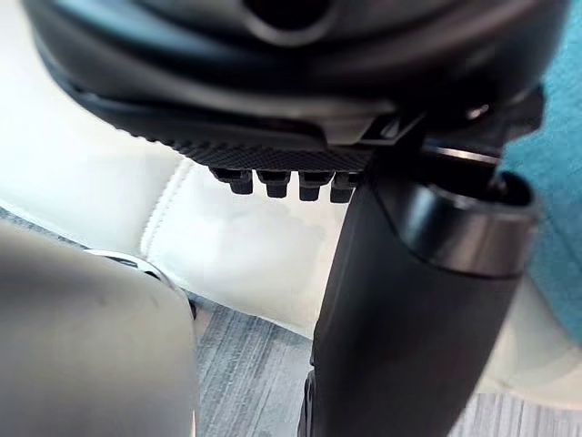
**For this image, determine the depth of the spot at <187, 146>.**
Depth: 6.1 cm.

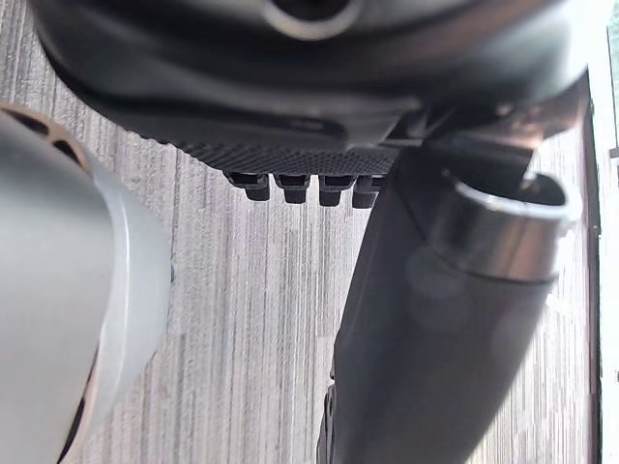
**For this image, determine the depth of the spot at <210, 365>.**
Depth: 55.6 cm.

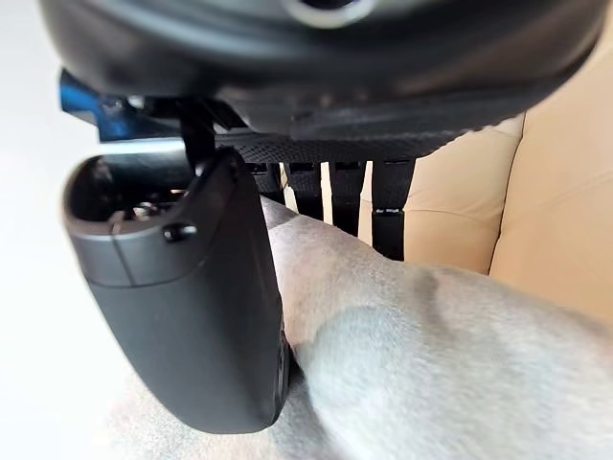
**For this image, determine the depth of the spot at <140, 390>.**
Depth: 9.7 cm.

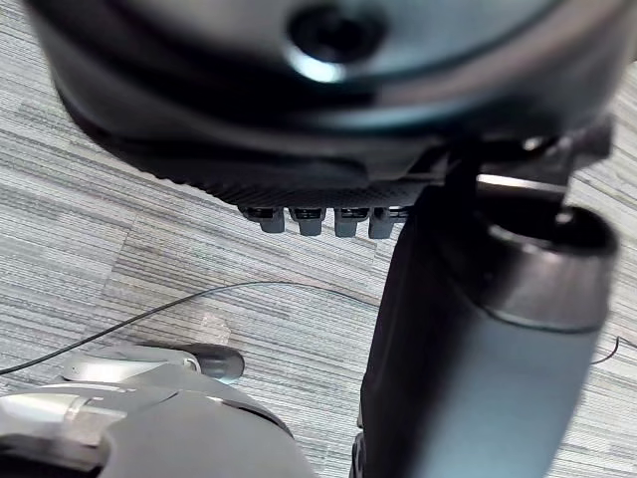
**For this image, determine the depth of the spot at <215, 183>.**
Depth: 7.1 cm.

